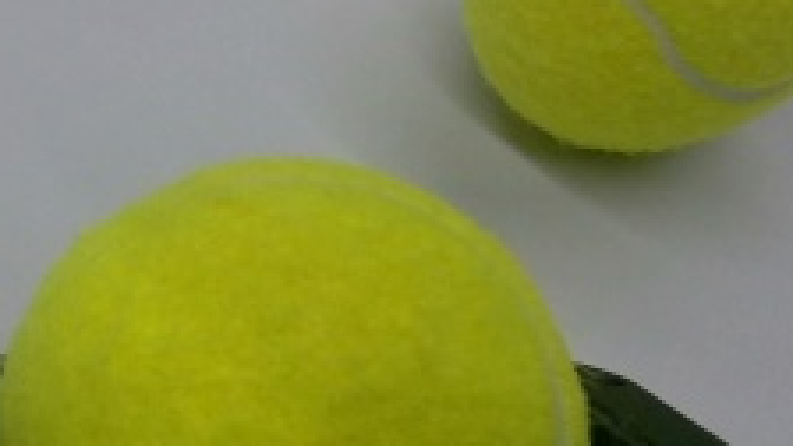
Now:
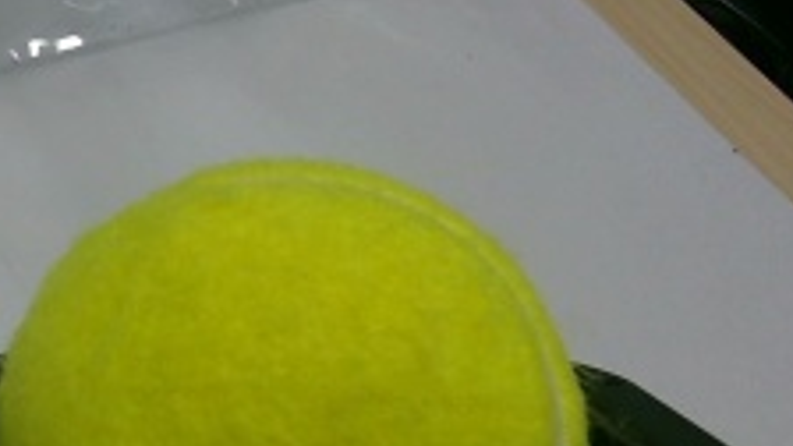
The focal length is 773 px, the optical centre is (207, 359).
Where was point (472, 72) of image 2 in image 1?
out of view
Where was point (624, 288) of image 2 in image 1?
out of view
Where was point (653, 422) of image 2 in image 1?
on the gripper
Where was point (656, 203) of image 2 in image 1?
out of view
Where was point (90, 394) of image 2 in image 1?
moved
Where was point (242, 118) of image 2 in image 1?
out of view
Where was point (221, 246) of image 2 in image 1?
moved
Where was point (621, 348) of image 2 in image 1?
out of view
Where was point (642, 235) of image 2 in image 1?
out of view
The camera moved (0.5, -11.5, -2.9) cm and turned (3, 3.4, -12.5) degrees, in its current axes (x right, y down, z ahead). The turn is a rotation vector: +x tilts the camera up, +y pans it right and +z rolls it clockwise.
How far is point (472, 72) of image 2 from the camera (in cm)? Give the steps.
In image 1: out of view, so can't triangulate
Depth by eye ≈ 31.7 cm
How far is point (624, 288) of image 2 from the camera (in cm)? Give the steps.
In image 1: out of view, so can't triangulate
Depth by eye ≈ 27.4 cm
